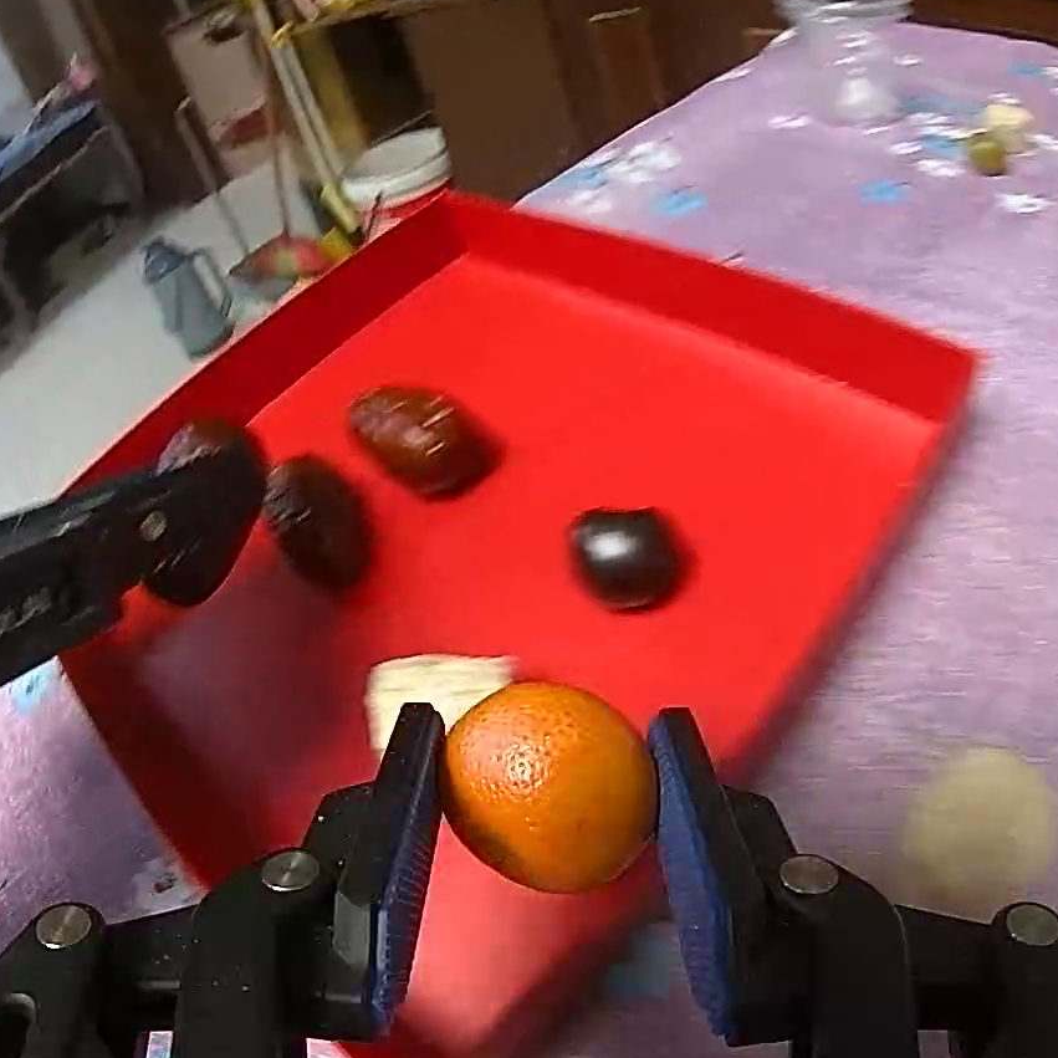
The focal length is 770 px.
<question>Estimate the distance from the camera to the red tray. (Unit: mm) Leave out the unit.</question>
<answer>258</answer>
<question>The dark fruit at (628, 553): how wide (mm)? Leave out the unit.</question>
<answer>27</answer>
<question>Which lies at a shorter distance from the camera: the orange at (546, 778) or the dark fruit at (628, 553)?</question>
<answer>orange</answer>
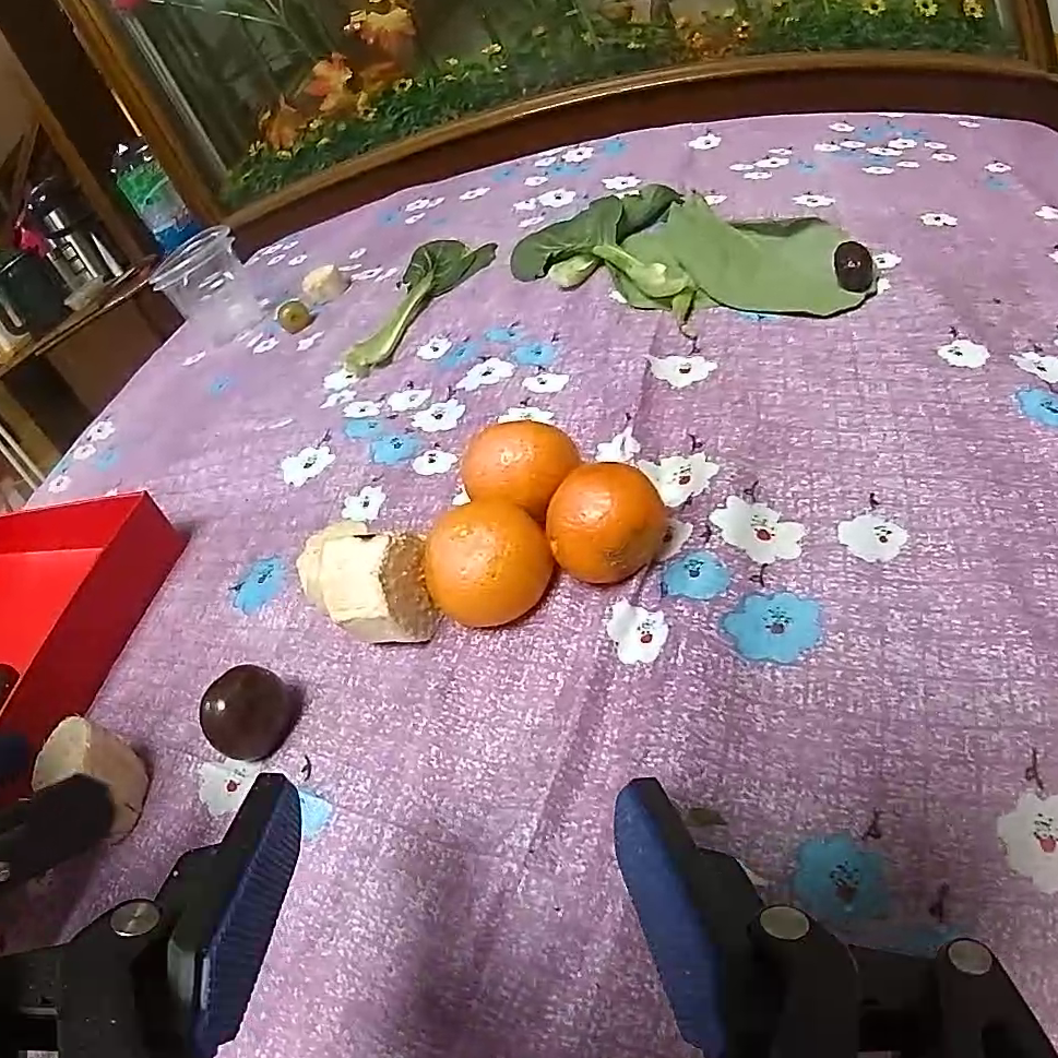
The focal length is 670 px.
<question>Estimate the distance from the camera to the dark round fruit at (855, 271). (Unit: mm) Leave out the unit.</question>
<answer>224</answer>
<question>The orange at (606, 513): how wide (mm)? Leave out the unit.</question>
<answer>32</answer>
